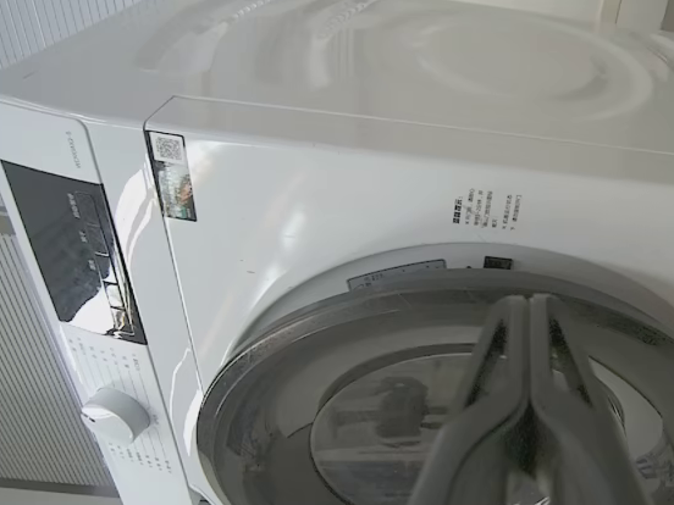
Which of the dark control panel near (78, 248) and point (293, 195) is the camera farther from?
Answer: the dark control panel near (78, 248)
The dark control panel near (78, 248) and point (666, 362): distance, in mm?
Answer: 460 millimeters
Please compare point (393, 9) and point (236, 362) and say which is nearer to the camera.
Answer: point (236, 362)
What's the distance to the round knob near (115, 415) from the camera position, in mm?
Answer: 630 millimeters
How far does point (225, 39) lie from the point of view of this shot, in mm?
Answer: 574 millimeters
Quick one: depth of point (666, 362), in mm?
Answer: 398 millimeters
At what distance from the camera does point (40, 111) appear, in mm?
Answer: 465 millimeters
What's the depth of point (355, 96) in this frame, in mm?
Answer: 476 millimeters
